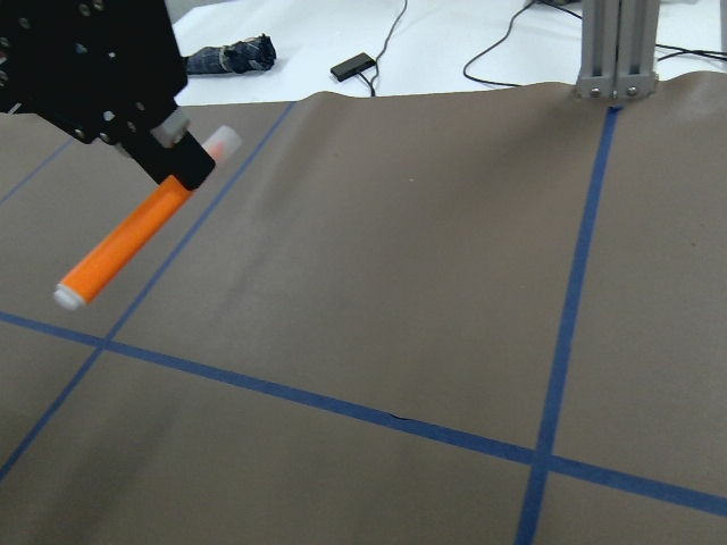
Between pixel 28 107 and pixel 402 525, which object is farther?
pixel 402 525

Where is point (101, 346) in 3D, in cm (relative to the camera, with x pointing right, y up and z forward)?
(-24.8, -7.2, 49.6)

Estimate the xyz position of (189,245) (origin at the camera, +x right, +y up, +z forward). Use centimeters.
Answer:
(-18.7, 2.7, 56.3)

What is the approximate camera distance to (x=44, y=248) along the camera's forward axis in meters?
0.647

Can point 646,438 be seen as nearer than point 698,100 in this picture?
Yes

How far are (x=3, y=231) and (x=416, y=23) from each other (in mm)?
787

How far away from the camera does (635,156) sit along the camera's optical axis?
1.494 feet

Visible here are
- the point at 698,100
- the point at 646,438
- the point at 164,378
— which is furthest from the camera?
the point at 698,100

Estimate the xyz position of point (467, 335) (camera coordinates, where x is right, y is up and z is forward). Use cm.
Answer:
(7.7, -4.8, 38.7)

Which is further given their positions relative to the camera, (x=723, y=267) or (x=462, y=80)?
(x=462, y=80)

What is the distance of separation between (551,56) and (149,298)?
0.671 m

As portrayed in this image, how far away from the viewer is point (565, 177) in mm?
463

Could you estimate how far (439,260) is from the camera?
0.443 m

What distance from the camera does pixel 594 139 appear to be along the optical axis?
485 mm

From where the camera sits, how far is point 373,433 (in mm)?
358

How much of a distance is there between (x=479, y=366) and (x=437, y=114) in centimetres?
32.8

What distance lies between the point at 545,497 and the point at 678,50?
676mm

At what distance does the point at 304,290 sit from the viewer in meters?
0.468

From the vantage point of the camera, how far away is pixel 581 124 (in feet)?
1.650

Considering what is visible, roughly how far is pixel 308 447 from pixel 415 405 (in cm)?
8.0

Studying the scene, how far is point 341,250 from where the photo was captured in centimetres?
48.7

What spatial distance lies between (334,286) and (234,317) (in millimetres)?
95

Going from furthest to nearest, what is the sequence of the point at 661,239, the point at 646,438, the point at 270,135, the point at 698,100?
the point at 270,135, the point at 698,100, the point at 661,239, the point at 646,438
